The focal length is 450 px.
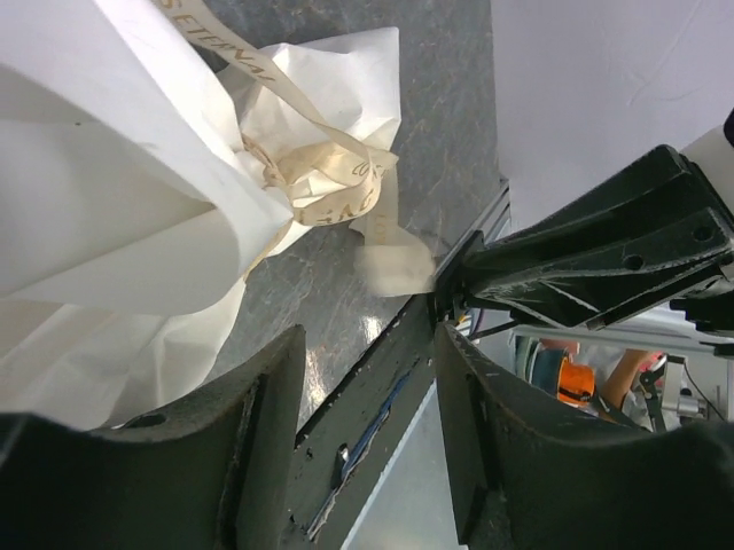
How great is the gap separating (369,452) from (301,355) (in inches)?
11.12

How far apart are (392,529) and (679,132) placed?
0.660 meters

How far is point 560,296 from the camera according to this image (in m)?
0.266

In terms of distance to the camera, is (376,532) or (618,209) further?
(376,532)

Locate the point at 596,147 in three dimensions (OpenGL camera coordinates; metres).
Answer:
(0.353, 0.205, -0.703)

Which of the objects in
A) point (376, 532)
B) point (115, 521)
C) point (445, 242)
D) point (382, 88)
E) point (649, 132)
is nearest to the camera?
point (115, 521)

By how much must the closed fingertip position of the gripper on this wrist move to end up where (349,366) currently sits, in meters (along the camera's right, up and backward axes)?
(-0.017, -0.051, -0.203)

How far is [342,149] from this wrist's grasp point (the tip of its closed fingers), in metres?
0.076

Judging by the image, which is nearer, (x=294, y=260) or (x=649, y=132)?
(x=294, y=260)

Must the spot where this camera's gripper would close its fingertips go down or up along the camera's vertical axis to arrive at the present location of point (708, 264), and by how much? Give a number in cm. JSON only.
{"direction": "up", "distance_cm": 2.5}

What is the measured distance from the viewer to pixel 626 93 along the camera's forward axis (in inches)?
25.58

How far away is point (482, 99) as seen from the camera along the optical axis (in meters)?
0.629

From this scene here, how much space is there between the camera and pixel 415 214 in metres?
0.447

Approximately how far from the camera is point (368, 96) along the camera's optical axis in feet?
0.700

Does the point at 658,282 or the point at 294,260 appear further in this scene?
the point at 294,260

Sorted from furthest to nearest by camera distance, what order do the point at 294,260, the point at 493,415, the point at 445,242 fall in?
the point at 445,242, the point at 294,260, the point at 493,415

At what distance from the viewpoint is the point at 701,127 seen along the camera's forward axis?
0.631 m

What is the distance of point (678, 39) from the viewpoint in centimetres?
59.6

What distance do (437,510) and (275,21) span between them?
550 mm

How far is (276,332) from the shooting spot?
0.899ft

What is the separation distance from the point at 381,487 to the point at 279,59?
1.196 ft

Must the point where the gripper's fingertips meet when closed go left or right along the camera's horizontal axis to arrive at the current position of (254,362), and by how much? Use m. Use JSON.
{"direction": "left", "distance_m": 0.026}

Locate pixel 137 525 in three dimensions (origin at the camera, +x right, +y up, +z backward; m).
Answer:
(-0.026, -0.028, -0.050)

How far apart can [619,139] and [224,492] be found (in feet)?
2.543

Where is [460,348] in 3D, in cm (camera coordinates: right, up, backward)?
(2.2, -1.8, -11.4)

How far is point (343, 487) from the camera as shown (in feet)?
1.146

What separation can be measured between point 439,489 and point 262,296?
0.422m
